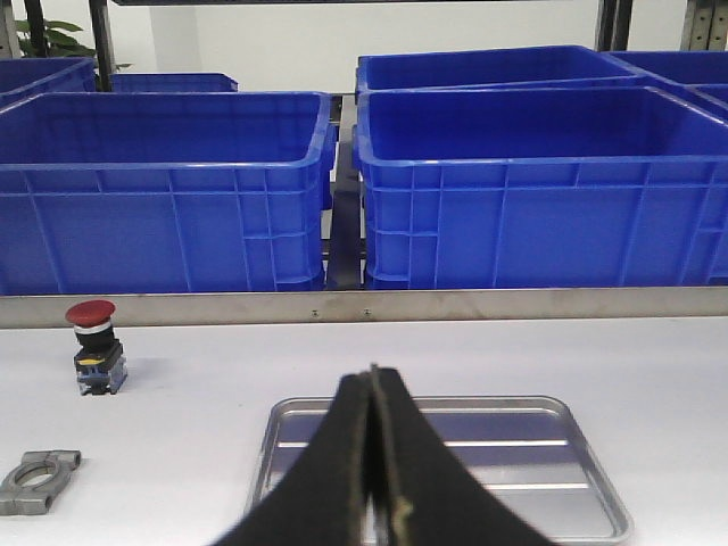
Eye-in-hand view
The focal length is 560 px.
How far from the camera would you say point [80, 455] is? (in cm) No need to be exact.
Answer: Point [80, 455] sits about 41 centimetres away.
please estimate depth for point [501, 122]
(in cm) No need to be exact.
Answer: Close to 83 centimetres.
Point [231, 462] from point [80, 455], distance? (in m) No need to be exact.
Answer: Roughly 0.11 metres in a straight line.
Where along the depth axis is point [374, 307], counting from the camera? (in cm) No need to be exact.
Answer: I'd say 62 centimetres.
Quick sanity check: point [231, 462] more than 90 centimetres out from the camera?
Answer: no
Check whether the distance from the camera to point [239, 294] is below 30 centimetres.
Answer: no
